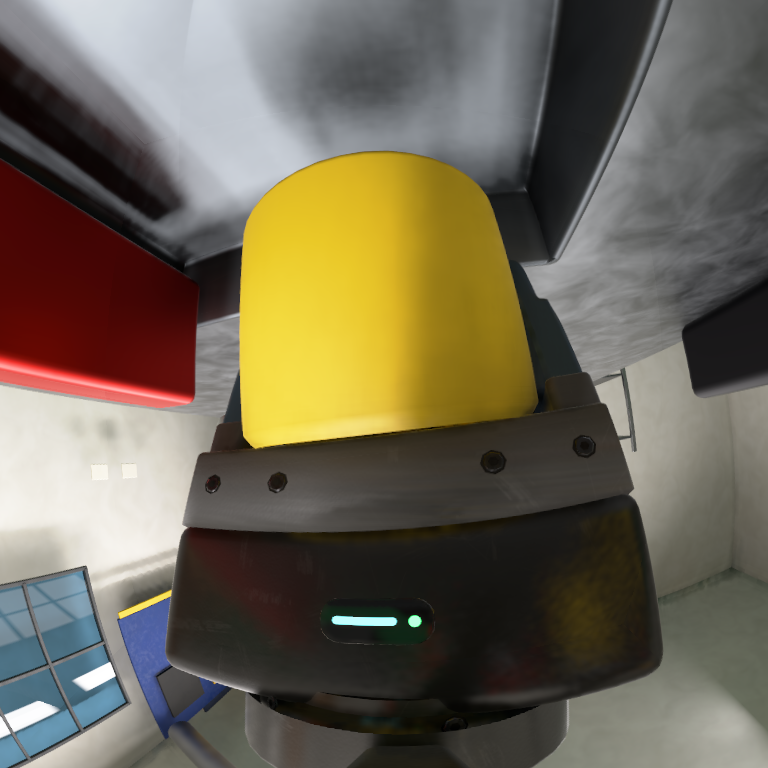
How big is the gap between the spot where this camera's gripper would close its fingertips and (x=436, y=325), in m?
0.075

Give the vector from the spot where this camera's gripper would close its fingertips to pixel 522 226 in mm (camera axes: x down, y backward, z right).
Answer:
(-48, -13, 58)

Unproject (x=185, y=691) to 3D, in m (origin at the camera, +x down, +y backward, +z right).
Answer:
(3.071, -2.186, -1.982)

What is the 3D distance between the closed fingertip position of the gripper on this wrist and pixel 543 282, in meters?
0.195

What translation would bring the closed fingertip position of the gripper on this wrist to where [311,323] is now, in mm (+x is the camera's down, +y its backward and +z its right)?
(14, 72, -17)

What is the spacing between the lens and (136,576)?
98.38 inches

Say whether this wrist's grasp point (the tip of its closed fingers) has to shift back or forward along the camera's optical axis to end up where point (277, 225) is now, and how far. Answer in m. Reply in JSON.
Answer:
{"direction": "back", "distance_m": 0.065}

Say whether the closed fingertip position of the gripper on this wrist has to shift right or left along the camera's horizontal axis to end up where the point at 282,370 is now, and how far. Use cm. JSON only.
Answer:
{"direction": "left", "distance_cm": 2.3}

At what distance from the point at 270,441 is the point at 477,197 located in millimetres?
68

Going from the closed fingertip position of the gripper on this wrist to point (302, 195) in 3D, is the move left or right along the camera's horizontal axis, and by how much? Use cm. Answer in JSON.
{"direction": "left", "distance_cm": 2.2}

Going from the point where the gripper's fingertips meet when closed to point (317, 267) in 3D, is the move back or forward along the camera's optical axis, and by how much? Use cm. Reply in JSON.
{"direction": "back", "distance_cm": 7.1}

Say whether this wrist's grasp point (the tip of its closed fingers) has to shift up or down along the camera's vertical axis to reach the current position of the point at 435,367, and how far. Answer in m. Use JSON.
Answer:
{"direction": "down", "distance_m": 0.021}

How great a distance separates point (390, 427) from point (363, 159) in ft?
0.172

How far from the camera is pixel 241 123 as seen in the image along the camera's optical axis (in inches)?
3.66

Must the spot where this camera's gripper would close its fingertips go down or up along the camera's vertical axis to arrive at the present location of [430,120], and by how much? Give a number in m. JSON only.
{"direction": "up", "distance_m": 0.072}

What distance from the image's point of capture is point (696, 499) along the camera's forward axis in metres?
3.752

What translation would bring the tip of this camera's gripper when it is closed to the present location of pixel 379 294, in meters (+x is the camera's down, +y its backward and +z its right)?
(0.010, 0.073, -0.006)

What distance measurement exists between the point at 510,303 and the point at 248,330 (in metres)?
0.053

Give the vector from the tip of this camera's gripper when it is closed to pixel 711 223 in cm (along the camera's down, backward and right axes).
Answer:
(-8.9, -2.6, 22.5)

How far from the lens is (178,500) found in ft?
11.147
